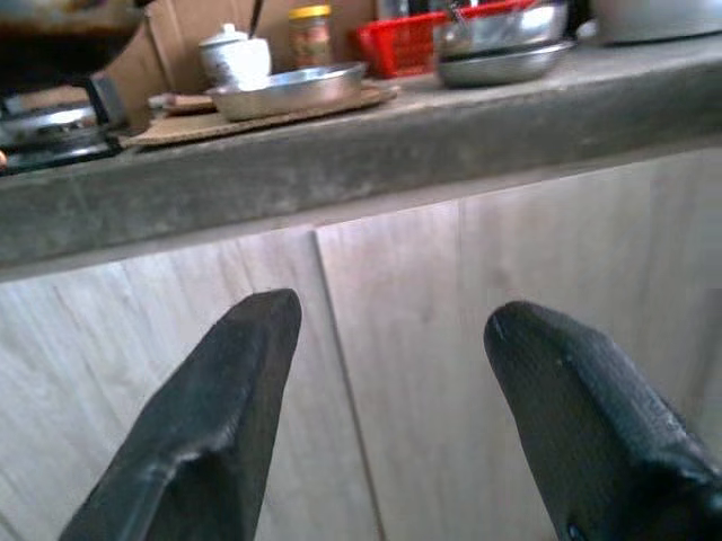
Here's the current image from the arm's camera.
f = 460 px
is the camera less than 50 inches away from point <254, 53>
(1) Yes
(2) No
(1)
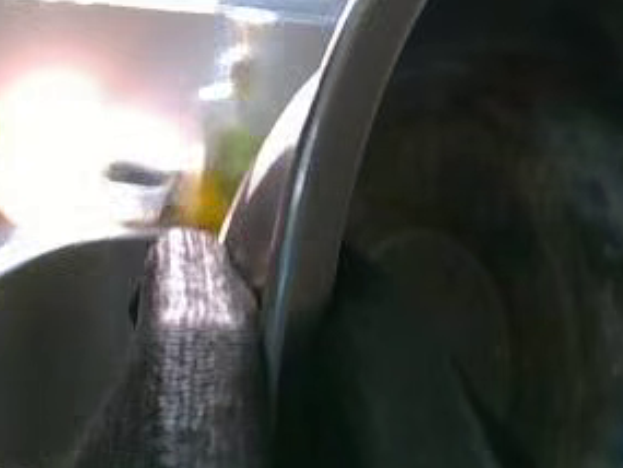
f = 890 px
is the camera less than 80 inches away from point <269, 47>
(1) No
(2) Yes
(2)
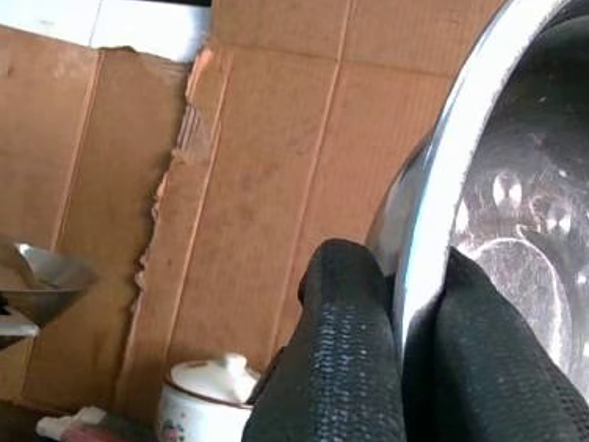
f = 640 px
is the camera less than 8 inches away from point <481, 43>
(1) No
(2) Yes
(2)
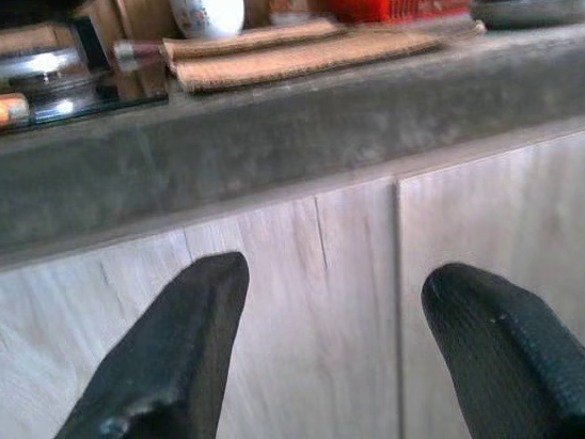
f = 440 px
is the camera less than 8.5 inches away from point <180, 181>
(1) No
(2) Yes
(1)
